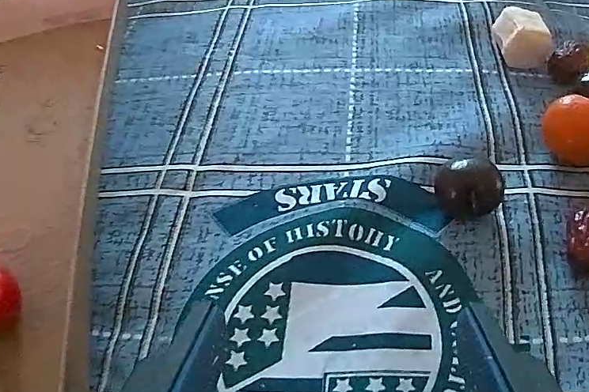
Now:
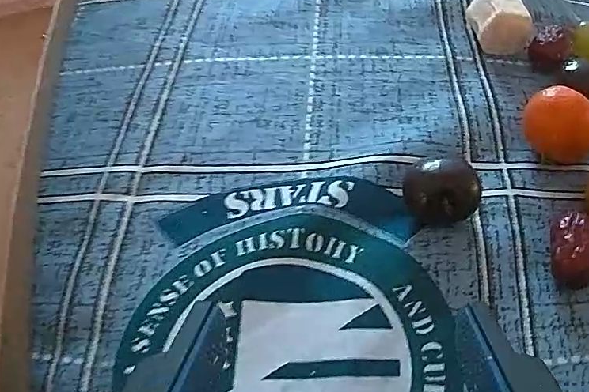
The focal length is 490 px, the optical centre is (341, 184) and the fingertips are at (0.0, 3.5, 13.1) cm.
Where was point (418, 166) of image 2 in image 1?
[448, 166]
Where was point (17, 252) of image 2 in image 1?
[83, 240]
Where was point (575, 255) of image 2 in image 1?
[587, 244]
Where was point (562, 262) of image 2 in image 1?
[576, 251]
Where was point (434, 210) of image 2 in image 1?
[462, 205]
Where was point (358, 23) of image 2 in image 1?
[392, 39]
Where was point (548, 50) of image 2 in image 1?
[565, 64]
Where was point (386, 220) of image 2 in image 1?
[419, 214]
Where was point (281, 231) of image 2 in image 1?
[326, 222]
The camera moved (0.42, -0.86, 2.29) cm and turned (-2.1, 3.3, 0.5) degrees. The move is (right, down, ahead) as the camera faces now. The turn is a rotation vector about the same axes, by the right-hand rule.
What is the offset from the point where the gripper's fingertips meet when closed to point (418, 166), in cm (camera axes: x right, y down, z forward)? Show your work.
Same point in image 1: (448, 166)
Lens distortion: small
Without the rotation = (448, 166) rotated by (2.1, -3.3, -0.5) degrees = (419, 147)
Shift in y = 147 - 166 = -19 px
Pixels from centre = 147 - 184 = -37 px
Depth = (focal length * move down - pixels from centre * move ahead) / shift = (490 * (-0.86) - (-37) * 2.29) / (-19) = (-421.4 - (-84.73)) / (-19) = -336.67 / (-19) = 17.7 cm
Right of the camera = (x - centre x) * depth / focal length = (418 - 341) * 17.7 / 490 = 2.8 cm
Down from the camera = (y - centre y) * depth / focal length = (166 - 184) * 17.7 / 490 = -0.7 cm
Offset = (right, down, depth) - fingertips = (2.8, -0.7, 17.7) - (0.0, 3.5, 13.1) = (2.8, -4.2, 4.6) cm
Between the fingers? no
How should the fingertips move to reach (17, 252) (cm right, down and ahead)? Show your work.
Same point in image 1: (83, 240)
Lens distortion: too large to triangulate
Depth by eye ≈ 14.5 cm
Right of the camera ≈ -11.5 cm
Down from the camera ≈ 2.4 cm
Offset = (right, down, depth) - fingertips = (-11.5, 2.4, 14.5) - (0.0, 3.5, 13.1) = (-11.5, -1.1, 1.4) cm
Between the fingers? no
